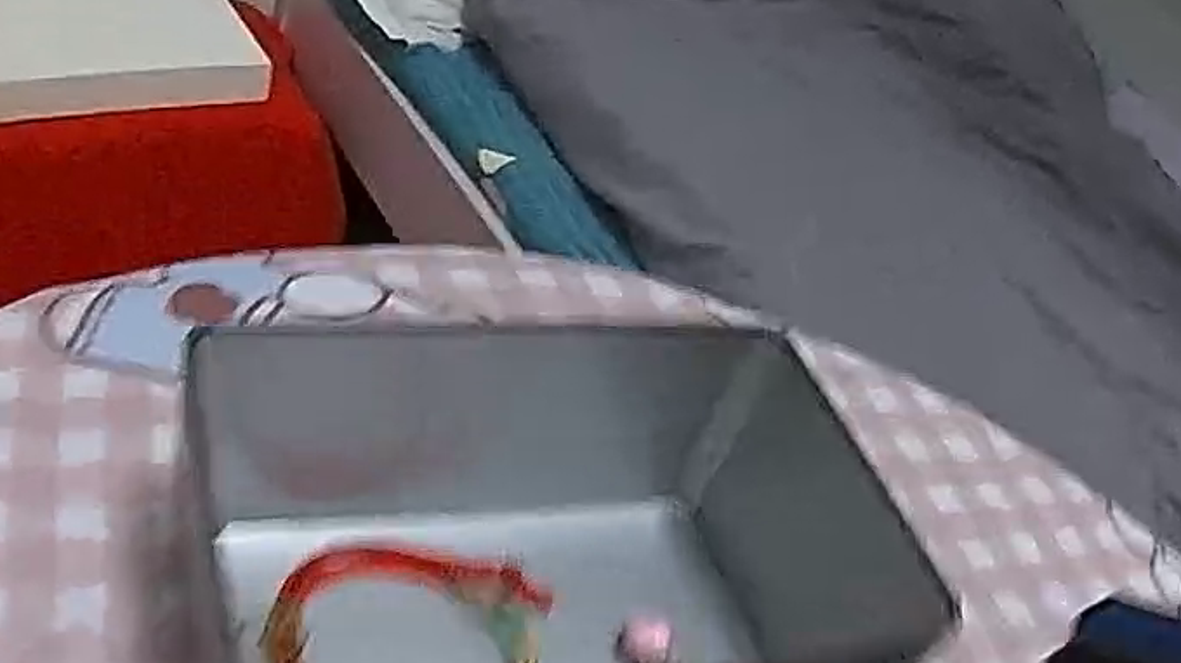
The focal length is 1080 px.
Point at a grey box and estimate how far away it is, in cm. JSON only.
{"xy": [686, 478], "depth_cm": 29.0}
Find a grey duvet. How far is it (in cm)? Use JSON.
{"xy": [831, 134], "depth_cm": 104.5}
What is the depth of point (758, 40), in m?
1.149
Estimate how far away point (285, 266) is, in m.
0.324
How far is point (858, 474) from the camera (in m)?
0.233
